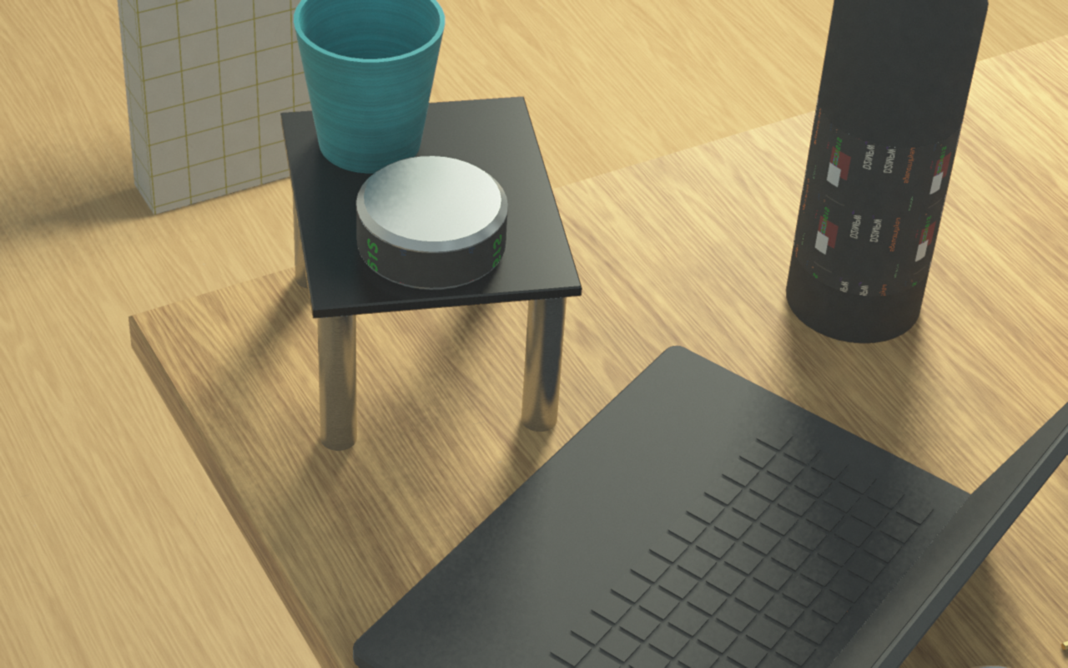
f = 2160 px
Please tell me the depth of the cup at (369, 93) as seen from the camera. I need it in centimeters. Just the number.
123
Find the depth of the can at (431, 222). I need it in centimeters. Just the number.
119
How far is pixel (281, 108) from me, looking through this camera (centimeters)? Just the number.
265
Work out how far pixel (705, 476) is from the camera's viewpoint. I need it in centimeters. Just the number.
126
